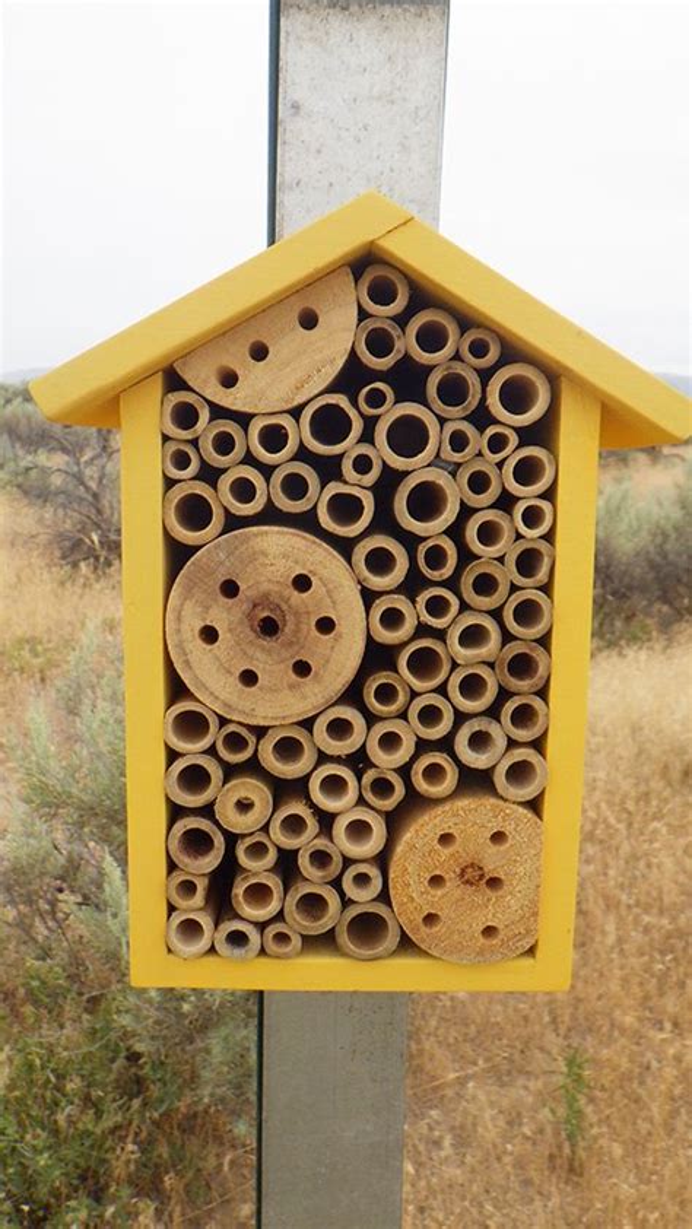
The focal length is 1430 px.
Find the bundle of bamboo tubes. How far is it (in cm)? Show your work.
Pixel: (359, 626)
Endpoints: (354, 953), (359, 270)
Size in the image = sqrt((359 - 354)**2 + (953 - 270)**2) = 683 px
Actual size ~ 24.0 cm
Depth = focal length * actual size / size in the image = 1430 * 24.0 / 683 = 50.2 cm
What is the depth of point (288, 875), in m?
0.523
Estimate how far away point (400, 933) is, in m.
0.519
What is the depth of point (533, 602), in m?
0.505
